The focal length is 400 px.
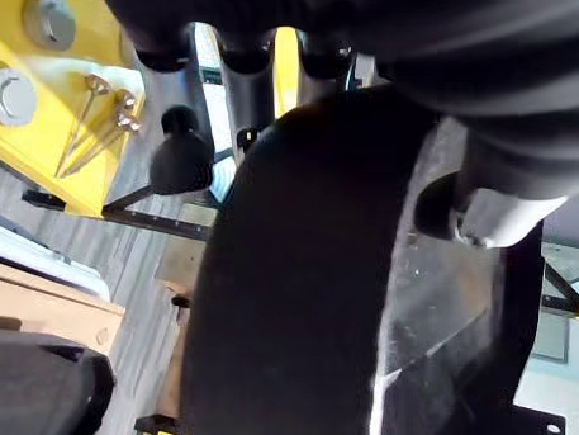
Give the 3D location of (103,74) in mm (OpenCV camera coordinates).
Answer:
(-404, -308, 880)

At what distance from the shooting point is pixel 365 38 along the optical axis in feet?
0.205

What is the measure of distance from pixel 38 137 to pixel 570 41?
0.867m

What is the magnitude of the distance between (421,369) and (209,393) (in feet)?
0.571

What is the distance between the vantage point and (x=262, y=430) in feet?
0.239

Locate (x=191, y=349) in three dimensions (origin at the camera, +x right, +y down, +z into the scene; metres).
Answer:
(-0.021, 0.029, 0.084)

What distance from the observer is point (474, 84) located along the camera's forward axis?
5.9cm

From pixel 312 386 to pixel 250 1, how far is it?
0.234ft

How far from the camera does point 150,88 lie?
0.391ft

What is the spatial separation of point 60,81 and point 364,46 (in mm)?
878

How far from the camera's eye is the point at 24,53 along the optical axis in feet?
2.265

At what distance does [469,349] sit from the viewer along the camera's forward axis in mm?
264

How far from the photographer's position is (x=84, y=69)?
83.7cm

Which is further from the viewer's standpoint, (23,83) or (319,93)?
(23,83)

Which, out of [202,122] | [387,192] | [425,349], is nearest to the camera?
[387,192]

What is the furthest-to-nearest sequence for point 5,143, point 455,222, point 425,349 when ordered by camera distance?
1. point 5,143
2. point 425,349
3. point 455,222

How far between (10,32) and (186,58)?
73.2 cm

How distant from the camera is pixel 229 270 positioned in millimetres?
86

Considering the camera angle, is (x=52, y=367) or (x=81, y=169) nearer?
(x=52, y=367)

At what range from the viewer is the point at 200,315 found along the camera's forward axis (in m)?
0.085

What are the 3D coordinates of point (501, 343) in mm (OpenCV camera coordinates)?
(172, 102, 319)

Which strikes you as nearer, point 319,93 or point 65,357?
point 319,93

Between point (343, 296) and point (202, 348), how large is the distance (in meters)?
0.033
